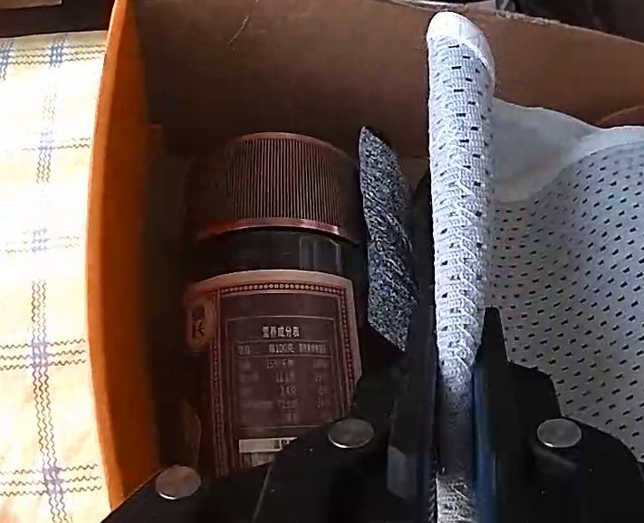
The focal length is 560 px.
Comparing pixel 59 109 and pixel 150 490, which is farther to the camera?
pixel 59 109

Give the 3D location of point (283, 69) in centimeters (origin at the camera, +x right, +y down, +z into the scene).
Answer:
(-1.6, -6.9, 19.7)

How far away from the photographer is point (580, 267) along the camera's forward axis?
0.17 metres

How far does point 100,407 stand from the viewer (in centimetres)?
10.6

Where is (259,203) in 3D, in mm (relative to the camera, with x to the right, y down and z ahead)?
(-19, -17, 168)

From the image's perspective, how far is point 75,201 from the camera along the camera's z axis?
0.22 meters

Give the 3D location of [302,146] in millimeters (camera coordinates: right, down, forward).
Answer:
(-7, -37, 179)

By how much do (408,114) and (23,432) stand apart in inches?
8.05

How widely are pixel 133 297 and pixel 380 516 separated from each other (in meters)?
0.10

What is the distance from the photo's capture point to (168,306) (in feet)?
0.58

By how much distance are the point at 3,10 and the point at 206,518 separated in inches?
21.79

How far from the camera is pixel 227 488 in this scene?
3.15 inches

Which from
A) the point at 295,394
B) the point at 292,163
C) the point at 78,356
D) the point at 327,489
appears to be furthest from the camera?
the point at 78,356

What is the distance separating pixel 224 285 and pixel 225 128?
8.5 centimetres

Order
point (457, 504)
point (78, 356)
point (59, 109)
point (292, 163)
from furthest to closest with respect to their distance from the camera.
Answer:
1. point (59, 109)
2. point (78, 356)
3. point (292, 163)
4. point (457, 504)

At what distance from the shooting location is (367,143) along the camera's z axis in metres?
0.18

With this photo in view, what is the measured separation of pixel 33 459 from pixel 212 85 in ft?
0.50

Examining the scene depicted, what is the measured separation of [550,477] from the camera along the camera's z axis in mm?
73

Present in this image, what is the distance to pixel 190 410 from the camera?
0.15 m

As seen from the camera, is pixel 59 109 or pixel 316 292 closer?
pixel 316 292

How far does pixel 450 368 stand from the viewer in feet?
0.35

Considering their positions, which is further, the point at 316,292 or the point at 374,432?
the point at 316,292

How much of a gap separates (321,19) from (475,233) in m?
0.11
